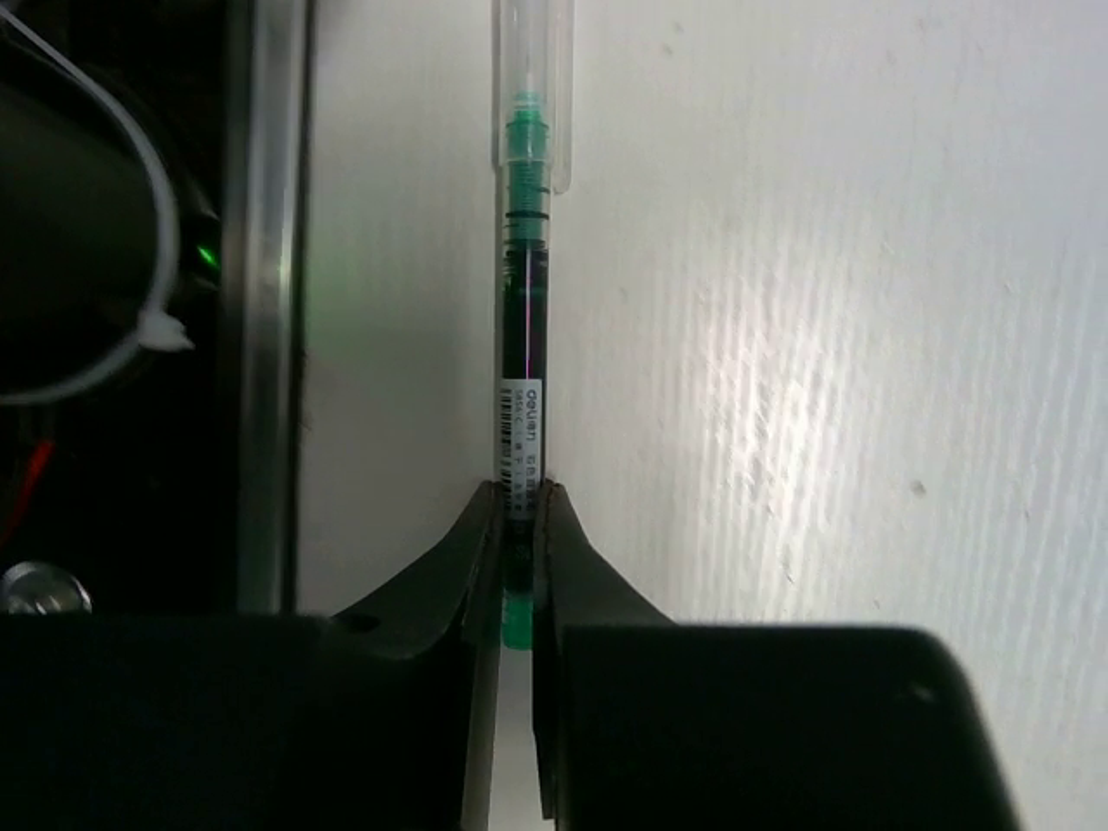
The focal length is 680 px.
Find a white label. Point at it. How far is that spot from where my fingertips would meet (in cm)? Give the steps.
Where the fingertips would meet: pixel (525, 501), depth ~ 14.9 cm
White label: pixel (521, 397), depth ~ 13.3 cm
Ahead = object depth - fingertip depth = 13.3 - 14.9 = -1.6 cm
Right of the fingertips ~ 0.0 cm
Down from the fingertips ~ -2.2 cm
Distance = sqrt(ahead**2 + right**2 + down**2) = sqrt((-1.6)**2 + 0.0**2 + (-2.2)**2) = 2.7 cm
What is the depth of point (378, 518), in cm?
15.0
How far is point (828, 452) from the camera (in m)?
0.15
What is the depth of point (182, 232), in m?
0.13
